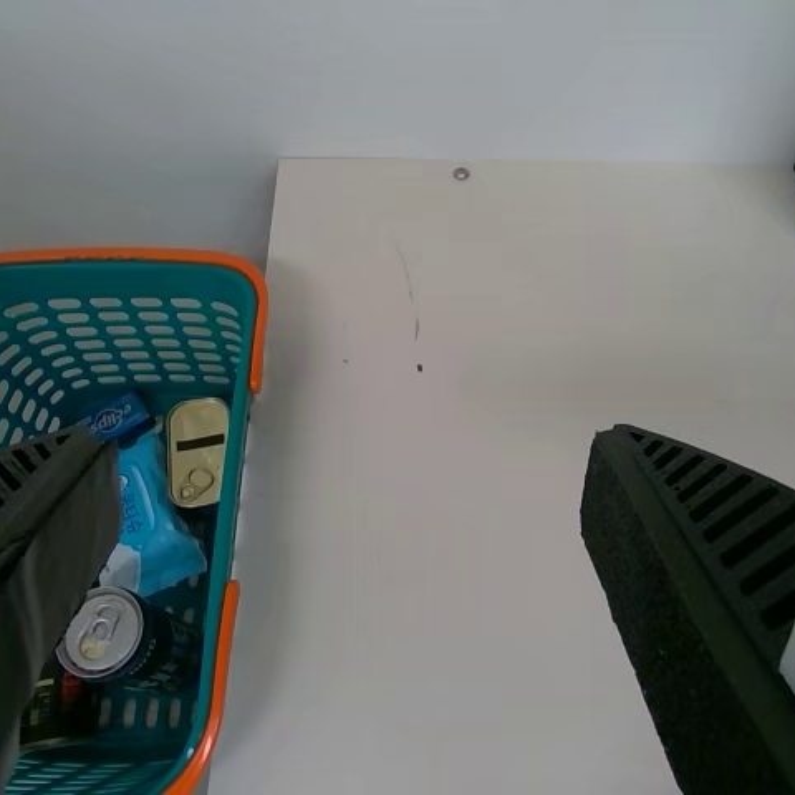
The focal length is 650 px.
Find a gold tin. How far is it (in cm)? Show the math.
Location: (199, 452)
Endpoints: (196, 399), (196, 507)
Size in pixels = 507 - 399 = 108 px
Physical size ≈ 9.7 cm
Distance = focal length · physical size / size in pixels = 650 · 9.7 / 108 = 58.4 cm
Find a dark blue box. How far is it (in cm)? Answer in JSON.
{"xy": [120, 416], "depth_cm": 60.6}
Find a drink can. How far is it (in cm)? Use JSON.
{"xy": [103, 633], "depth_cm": 39.7}
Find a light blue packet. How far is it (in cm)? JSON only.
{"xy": [151, 527], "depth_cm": 52.4}
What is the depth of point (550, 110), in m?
0.56
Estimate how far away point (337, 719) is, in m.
0.39
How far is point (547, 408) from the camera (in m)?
0.49
